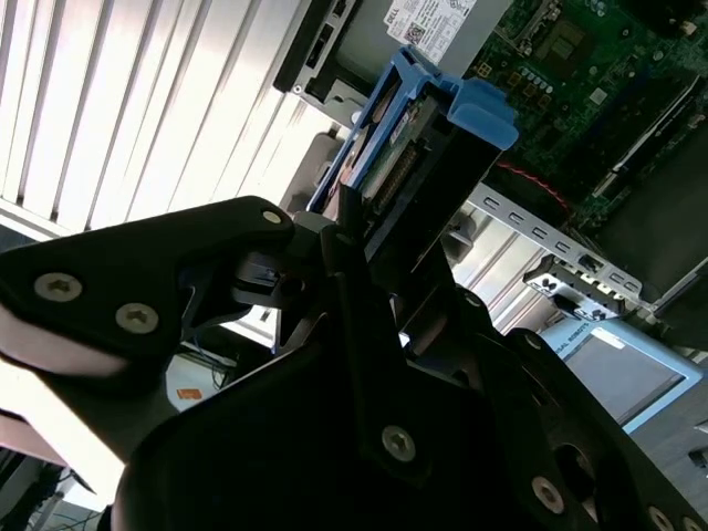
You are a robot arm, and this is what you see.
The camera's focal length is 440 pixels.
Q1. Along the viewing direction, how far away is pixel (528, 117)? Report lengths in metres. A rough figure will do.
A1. 0.42 metres, roughly.

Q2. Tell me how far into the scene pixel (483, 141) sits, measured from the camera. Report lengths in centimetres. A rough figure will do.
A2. Around 12 centimetres.

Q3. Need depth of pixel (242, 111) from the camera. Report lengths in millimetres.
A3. Pixel (242, 111) sits about 447 millimetres away.

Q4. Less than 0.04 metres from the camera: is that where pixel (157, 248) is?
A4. Nope

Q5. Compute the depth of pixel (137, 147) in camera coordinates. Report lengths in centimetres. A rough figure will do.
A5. Around 47 centimetres.

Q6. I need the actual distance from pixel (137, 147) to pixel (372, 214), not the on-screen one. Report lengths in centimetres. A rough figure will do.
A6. approx 43 centimetres

